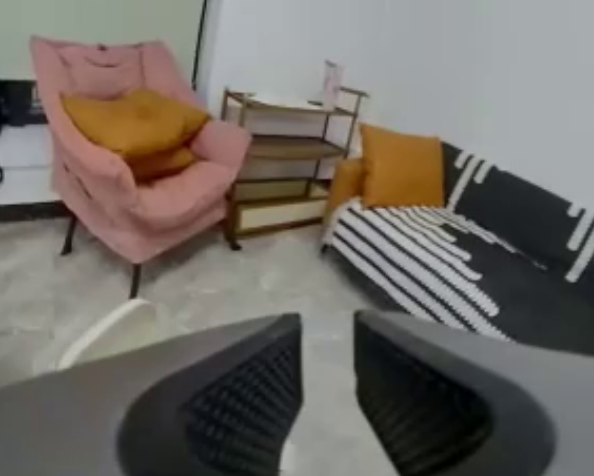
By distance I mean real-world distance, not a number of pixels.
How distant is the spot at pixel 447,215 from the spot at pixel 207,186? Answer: Estimated: 1.1 m.
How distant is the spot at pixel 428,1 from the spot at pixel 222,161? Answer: Estimated: 1.4 m.
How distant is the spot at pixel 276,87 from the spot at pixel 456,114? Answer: Estimated: 0.9 m.
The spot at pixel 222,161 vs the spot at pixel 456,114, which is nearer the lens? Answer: Should be the spot at pixel 222,161.
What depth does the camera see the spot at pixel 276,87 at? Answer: Approximately 1.5 m.
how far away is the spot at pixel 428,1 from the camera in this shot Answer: Somewhere near 1.3 m.
